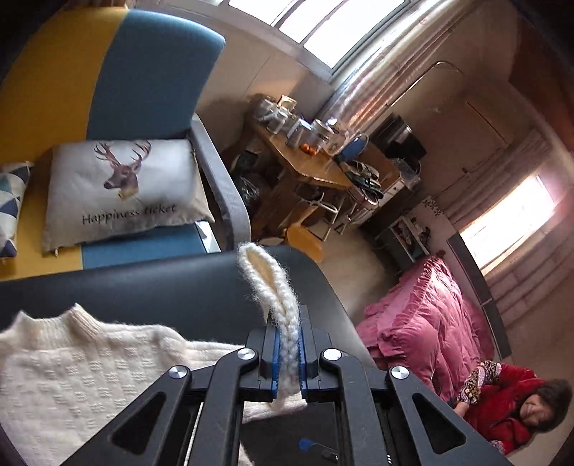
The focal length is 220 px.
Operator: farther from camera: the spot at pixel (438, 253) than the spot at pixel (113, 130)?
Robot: yes
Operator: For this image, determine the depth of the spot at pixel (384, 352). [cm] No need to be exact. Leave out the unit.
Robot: 74
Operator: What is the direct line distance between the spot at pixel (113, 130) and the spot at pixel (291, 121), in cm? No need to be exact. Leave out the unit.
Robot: 79
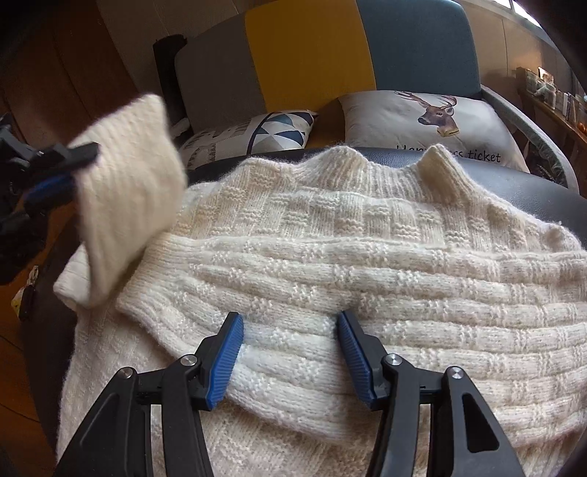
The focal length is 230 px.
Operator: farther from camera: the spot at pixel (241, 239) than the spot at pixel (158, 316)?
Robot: yes
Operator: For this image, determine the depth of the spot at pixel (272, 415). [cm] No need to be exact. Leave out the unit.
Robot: 9
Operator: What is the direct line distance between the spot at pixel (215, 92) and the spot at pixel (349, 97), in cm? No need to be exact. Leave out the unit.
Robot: 50
